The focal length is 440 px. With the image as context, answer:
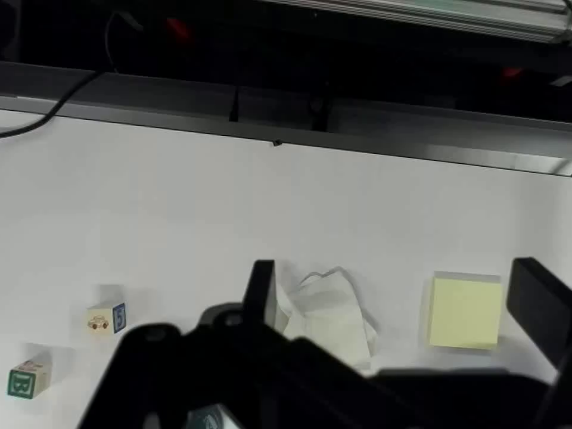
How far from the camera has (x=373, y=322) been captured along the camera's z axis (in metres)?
0.50

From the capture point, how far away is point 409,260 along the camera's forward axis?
0.50m

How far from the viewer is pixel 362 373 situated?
1.643 ft

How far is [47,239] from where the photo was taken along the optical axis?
536 millimetres

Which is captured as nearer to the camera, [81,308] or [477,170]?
[477,170]

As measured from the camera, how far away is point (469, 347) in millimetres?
492

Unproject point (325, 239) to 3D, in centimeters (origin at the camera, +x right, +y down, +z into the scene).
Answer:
(4.6, 2.9, 50.4)

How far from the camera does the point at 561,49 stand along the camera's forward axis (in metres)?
0.47

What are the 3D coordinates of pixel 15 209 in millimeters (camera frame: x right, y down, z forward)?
(-318, -6, 538)

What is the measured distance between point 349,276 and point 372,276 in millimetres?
26

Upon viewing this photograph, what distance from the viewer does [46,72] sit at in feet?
2.66

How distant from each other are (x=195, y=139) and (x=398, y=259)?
273mm

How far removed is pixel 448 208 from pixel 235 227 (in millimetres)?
247

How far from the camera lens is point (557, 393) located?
0.248 ft

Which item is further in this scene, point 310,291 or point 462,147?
point 462,147

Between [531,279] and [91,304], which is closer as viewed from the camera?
[531,279]

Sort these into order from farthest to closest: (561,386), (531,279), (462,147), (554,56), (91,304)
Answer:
(462,147), (91,304), (554,56), (531,279), (561,386)

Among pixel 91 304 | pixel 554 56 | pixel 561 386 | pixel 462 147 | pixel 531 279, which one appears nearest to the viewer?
pixel 561 386

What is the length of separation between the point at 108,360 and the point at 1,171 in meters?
0.26

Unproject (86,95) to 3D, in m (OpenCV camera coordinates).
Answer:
(-0.355, -0.212, 0.804)

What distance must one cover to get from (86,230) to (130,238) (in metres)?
0.05

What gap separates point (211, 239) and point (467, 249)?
296 millimetres

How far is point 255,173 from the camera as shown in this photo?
1.667ft
